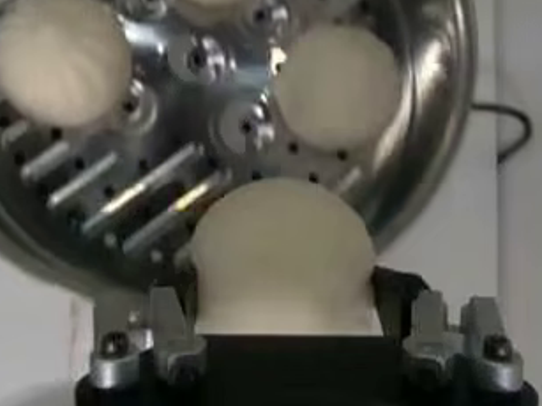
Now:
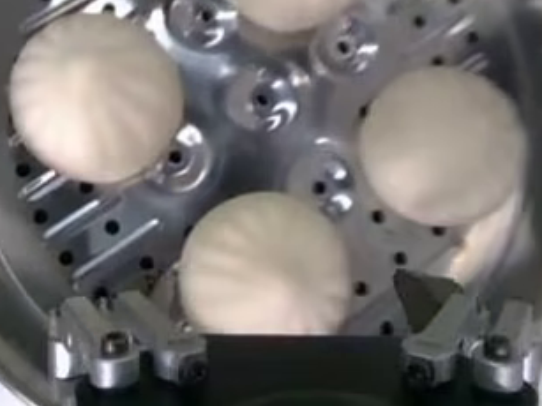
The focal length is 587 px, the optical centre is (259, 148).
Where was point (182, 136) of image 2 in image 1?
[132, 90]
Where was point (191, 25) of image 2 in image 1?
[136, 2]
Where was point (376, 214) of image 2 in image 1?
[293, 146]
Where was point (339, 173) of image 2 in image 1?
[261, 115]
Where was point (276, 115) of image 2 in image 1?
[209, 69]
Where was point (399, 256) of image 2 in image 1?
[312, 176]
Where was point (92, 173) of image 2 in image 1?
[62, 117]
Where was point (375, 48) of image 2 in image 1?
[285, 14]
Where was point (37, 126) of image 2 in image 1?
[16, 81]
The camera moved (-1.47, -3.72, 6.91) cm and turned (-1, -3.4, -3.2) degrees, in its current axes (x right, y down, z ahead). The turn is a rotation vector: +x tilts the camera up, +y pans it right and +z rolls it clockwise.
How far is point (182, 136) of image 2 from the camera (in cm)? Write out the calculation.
Match in image 1: (132, 90)
Lens distortion: small
With the camera's turn undone = (132, 90) rotated by (1, 3.4, 3.2) degrees = (171, 74)
Parallax in y = 74 - 136 = -62 px
Pixels from centre = 74 - 148 = -74 px
Depth = (focal length * move down - pixels from centre * move ahead) / parallax = (587 * (-3.72) - (-74) * 6.91) / (-62) = (-2183.64 - (-511.34)) / (-62) = -1672.3 / (-62) = 27.0 cm
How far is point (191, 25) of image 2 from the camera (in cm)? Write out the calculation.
Match in image 1: (136, 2)
Lens distortion: small
With the camera's turn undone = (136, 2) rotated by (1, 3.4, 3.2) degrees = (180, -13)
Parallax in y = -13 - 25 = -38 px
Pixels from centre = -13 - 148 = -161 px
Depth = (focal length * move down - pixels from centre * move ahead) / parallax = (587 * (-3.72) - (-161) * 6.91) / (-38) = (-2183.64 - (-1112.51)) / (-38) = -1071.13 / (-38) = 28.2 cm
